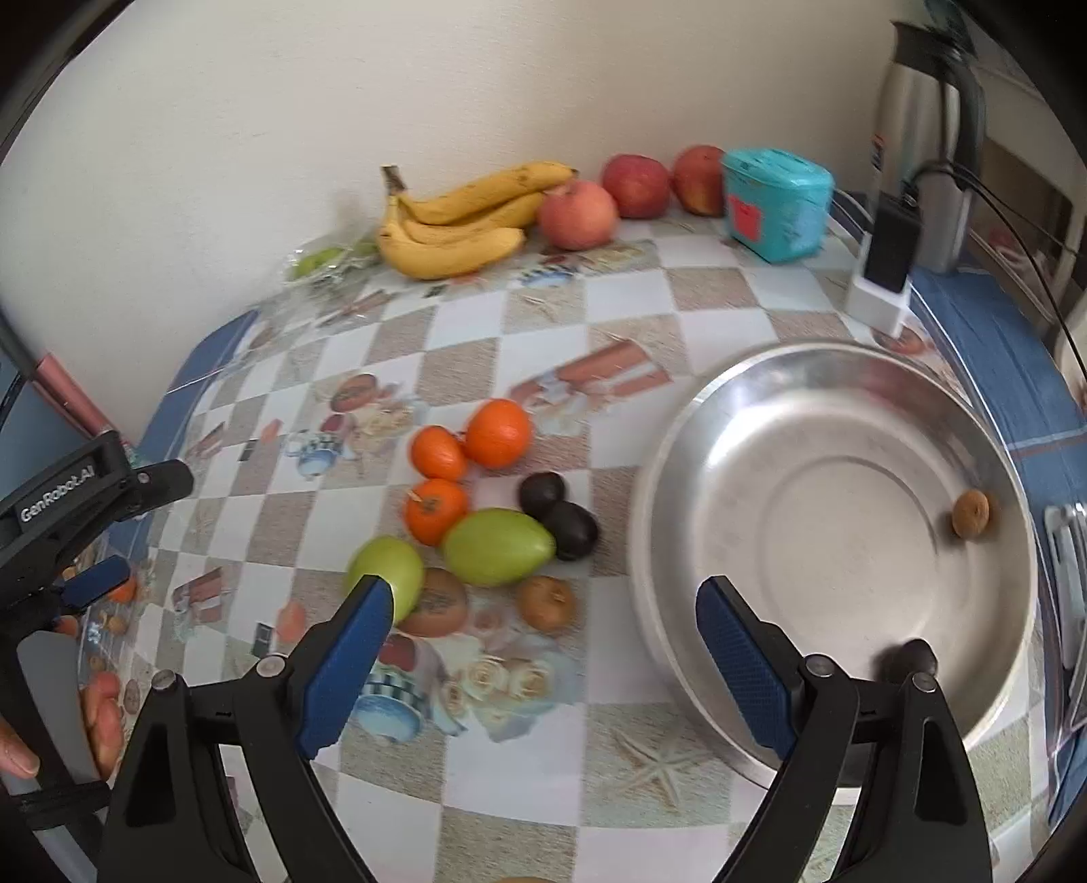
true length of the dark fruit @ [575, 532] - 0.03 meters
the dark fruit @ [575, 532] measured width - 0.02 meters
the dark fruit @ [575, 532] depth (from camera) - 0.18 meters
